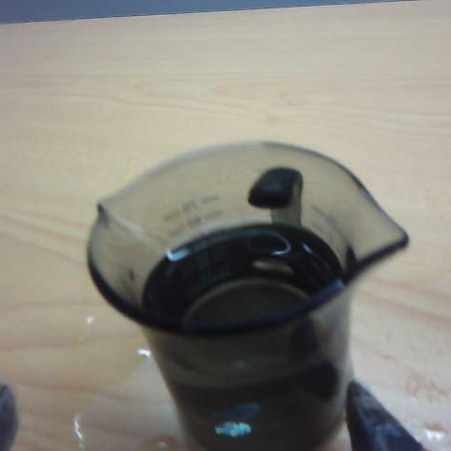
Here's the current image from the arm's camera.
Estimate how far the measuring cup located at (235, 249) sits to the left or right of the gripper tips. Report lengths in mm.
right by 12 mm
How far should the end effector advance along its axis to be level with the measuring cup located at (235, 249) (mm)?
about 39 mm
